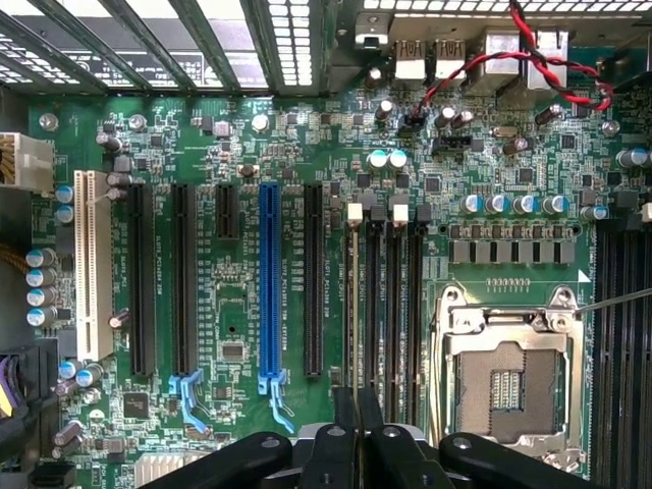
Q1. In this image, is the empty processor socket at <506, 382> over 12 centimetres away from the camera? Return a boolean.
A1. True

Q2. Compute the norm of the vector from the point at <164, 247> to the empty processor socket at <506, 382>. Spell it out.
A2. Eighteen centimetres.

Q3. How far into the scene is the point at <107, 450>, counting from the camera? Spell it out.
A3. Twenty centimetres.

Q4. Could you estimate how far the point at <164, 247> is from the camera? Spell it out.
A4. Nineteen centimetres.

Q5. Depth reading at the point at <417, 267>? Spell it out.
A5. Nineteen centimetres.

